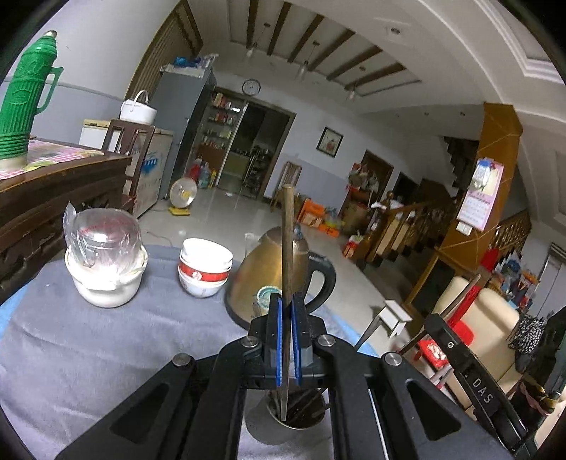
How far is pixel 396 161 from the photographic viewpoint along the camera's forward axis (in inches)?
186.60

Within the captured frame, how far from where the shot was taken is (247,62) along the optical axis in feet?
10.391

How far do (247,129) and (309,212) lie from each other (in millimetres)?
2282

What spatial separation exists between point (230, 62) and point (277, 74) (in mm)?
1011

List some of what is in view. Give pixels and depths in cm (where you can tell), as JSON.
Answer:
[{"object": "green thermos", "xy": [25, 96]}, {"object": "metal utensil holder", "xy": [271, 434]}, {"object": "white bowl", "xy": [106, 268], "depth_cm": 26.7}, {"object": "brass kettle", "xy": [272, 268], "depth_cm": 40.2}, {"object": "brown chopstick", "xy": [287, 230]}]

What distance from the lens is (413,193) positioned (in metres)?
5.188

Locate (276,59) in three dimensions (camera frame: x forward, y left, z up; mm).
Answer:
(2858, 106, 3274)

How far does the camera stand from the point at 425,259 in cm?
273.7

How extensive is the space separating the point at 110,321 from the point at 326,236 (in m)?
3.995

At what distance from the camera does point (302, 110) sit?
3960mm

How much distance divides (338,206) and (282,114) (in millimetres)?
2464

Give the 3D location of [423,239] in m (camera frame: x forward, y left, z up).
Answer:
(3.157, -2.404, 0.056)

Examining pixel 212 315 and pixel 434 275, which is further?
pixel 434 275

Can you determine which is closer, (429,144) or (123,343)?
(123,343)

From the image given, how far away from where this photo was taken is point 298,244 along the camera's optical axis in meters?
0.414

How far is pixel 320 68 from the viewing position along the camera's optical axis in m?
2.803

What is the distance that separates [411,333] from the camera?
1768 mm

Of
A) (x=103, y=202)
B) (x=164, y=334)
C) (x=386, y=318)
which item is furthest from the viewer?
(x=386, y=318)
